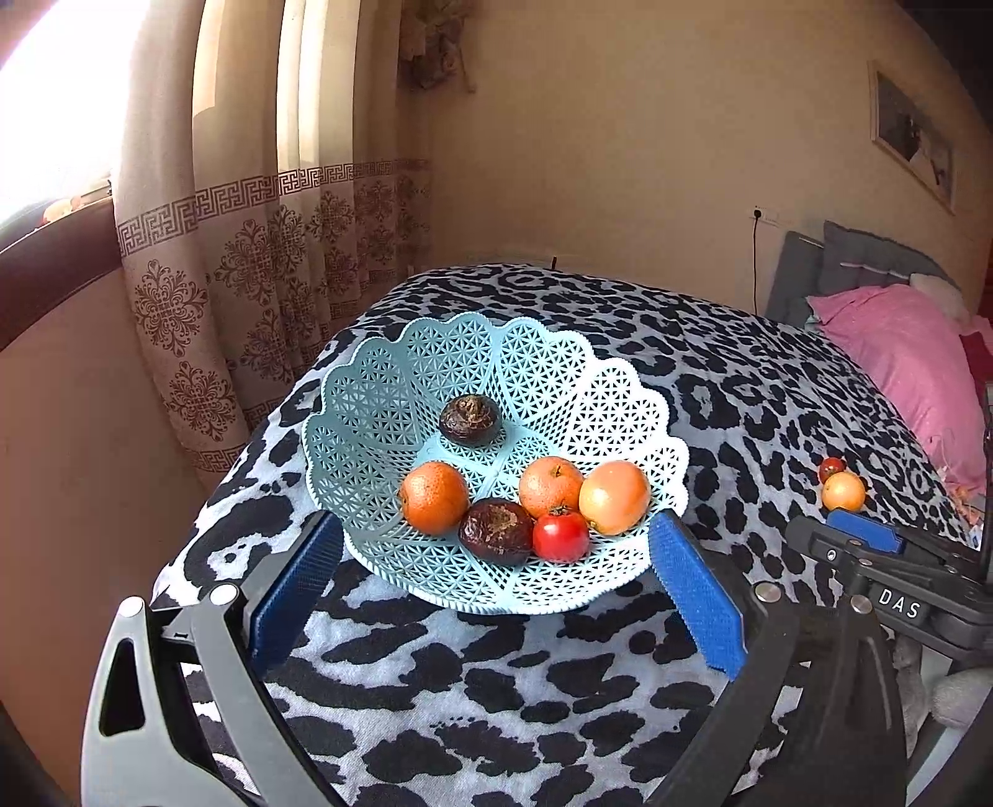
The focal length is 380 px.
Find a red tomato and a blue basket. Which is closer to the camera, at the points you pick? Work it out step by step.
Red tomato: at (560, 534), depth ≈ 17.8 cm
Blue basket: at (373, 398), depth ≈ 24.3 cm
Depths: 17.8 < 24.3
Closer to the camera: red tomato
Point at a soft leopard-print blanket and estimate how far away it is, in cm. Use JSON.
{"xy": [497, 683], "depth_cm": 14.0}
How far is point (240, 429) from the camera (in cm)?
53.4
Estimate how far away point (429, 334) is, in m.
0.272
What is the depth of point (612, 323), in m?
0.425
